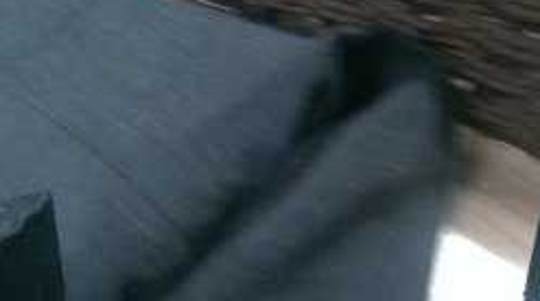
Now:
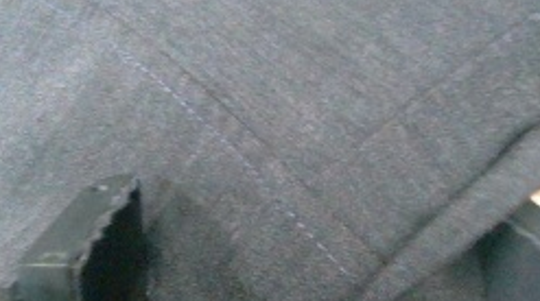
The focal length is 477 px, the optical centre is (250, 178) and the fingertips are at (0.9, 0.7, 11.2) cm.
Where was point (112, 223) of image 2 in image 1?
out of view
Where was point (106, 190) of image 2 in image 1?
[2, 214]
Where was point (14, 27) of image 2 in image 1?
out of view
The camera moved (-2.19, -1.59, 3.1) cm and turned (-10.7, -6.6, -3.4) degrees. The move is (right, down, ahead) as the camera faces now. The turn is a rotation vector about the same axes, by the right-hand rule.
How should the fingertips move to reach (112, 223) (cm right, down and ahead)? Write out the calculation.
Same point in image 1: out of view, so can't triangulate
Depth ≈ 7.7 cm
Right of the camera = (x - centre x) · depth / focal length = (112 - 250) · 7.7 / 477 = -2.2 cm
Down from the camera = (y - centre y) · depth / focal length = (223 - 178) · 7.7 / 477 = 0.7 cm
From the fingertips = (right, down, depth) - fingertips = (-2.2, 0.7, 7.7) - (0.9, 0.7, 11.2) = (-3.1, 0.0, -3.5) cm
Is that point where the fingertips would close? maybe
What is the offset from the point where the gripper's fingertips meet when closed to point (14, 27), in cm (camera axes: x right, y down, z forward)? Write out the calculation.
Same point in image 1: out of view, so can't triangulate
Depth ≈ 14.1 cm
Right of the camera = (x - centre x) · depth / focal length = (14 - 250) · 14.1 / 477 = -7.0 cm
Down from the camera = (y - centre y) · depth / focal length = (27 - 178) · 14.1 / 477 = -4.5 cm
From the fingertips = (right, down, depth) - fingertips = (-7.0, -4.5, 14.1) - (0.9, 0.7, 11.2) = (-7.9, -5.2, 2.9) cm
Is that point where the fingertips would close? no
